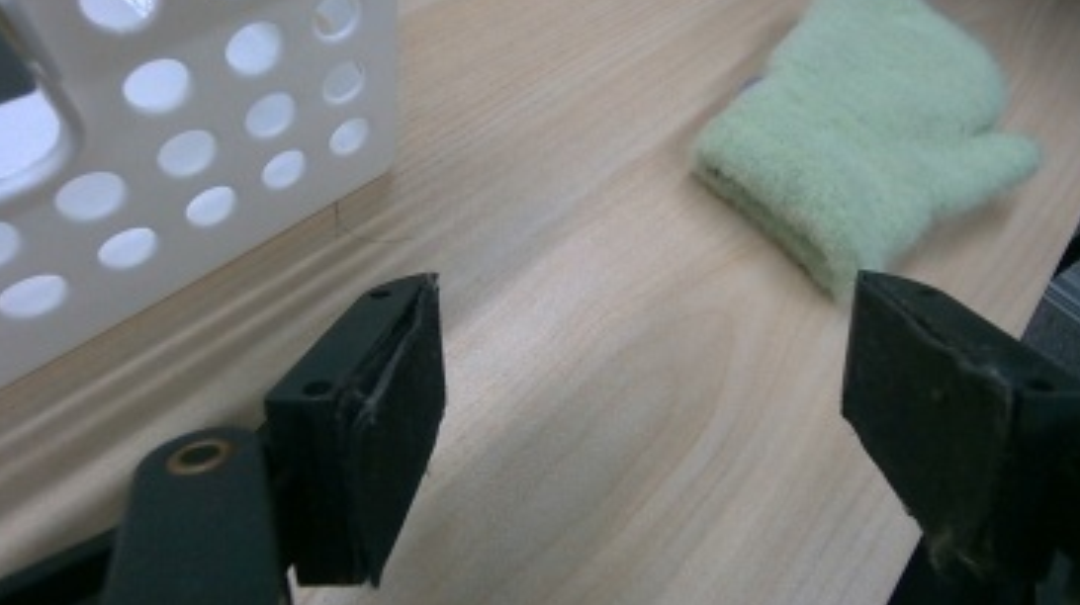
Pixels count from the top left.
Looking at the plain pale green fuzzy mitten @ (853, 152), how wide is it, in centimetres? Leave out the unit.
Answer: 6.5
Need depth of the plain pale green fuzzy mitten @ (853, 152) from the camera. I need it in centimetres. Leave out the unit.
Answer: 16.6
